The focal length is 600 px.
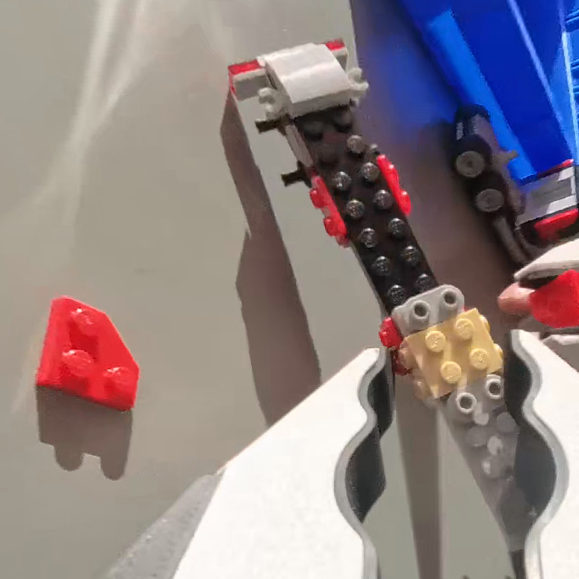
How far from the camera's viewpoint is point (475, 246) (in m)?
0.315

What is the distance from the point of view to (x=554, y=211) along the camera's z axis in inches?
12.59

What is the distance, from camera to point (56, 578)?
0.338ft

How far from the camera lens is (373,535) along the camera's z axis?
168 millimetres

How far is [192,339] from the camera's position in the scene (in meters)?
0.143

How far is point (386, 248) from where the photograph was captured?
15.7 centimetres
